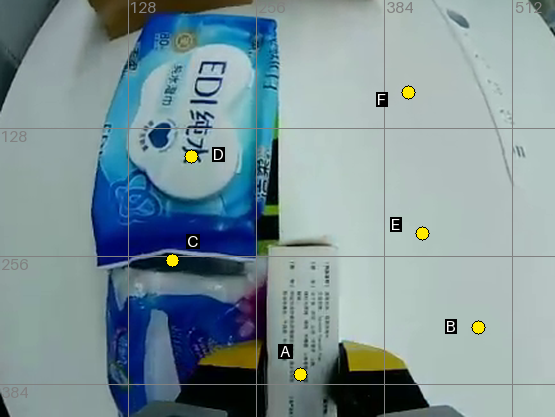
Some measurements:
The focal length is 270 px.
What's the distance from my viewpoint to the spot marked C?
Around 13.0 cm.
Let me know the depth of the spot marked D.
Around 14.6 cm.
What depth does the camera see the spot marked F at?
Around 20.8 cm.
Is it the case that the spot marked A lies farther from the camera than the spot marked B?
No.
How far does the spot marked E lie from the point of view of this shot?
Around 18.2 cm.
